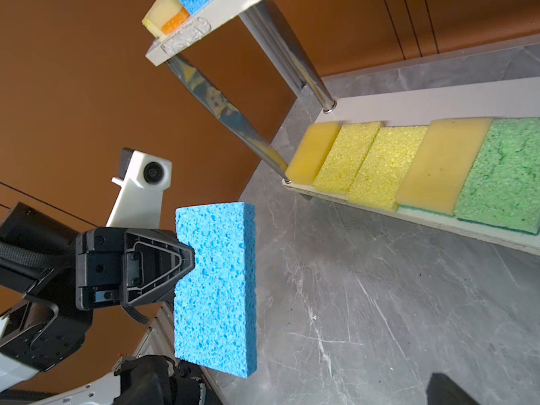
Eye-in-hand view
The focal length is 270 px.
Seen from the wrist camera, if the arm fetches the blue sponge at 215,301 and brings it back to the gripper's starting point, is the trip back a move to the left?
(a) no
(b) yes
a
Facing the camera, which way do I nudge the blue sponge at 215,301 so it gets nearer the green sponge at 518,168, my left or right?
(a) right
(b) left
b
